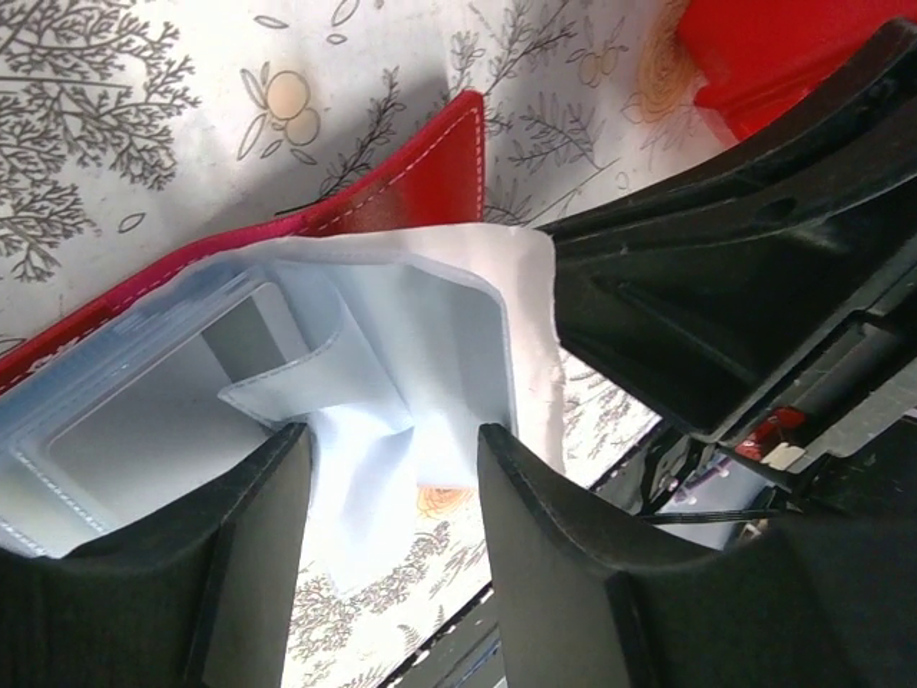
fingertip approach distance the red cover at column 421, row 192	2.1 inches
